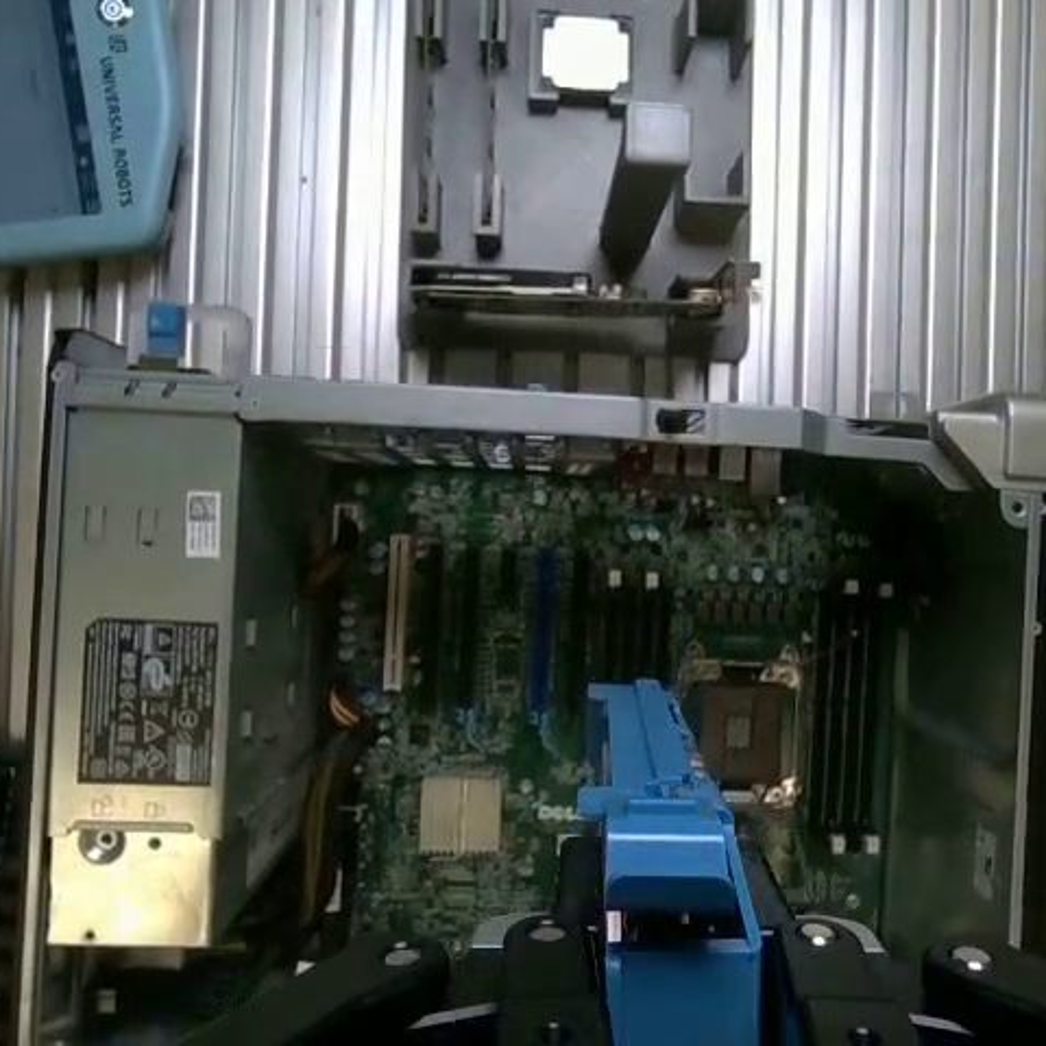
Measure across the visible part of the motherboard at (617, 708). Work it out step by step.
Physical size ≈ 31.6 cm
Endpoints: (332, 708), (888, 708)
Size in the image = 888 - 332 = 556 px
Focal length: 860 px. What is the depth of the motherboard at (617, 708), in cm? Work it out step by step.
Depth = focal length × physical size / size in the image = 860 × 31.6 / 556 = 48.9 cm
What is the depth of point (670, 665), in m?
0.49
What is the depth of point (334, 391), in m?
0.33
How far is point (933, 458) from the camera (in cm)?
37.0
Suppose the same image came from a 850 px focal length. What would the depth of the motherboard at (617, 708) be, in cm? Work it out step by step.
Depth = focal length × physical size / size in the image = 850 × 31.6 / 556 = 48.3 cm
